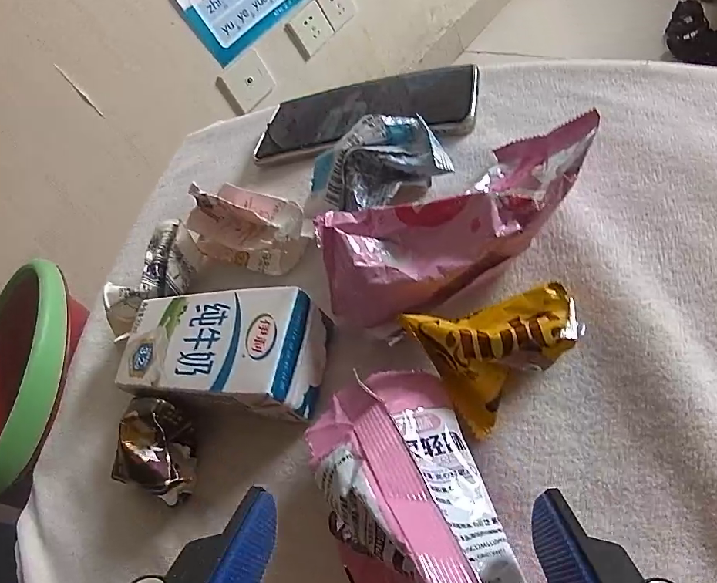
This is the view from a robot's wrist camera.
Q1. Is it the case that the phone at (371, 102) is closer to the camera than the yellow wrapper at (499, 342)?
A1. nope

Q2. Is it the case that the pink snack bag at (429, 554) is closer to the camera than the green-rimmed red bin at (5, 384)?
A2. yep

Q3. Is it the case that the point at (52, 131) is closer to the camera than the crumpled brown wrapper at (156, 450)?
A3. nope

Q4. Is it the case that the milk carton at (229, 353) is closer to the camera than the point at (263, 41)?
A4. yep

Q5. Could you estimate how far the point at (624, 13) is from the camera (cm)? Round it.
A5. Close to 107 cm.

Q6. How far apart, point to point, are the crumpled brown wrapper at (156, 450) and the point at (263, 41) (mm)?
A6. 740 mm

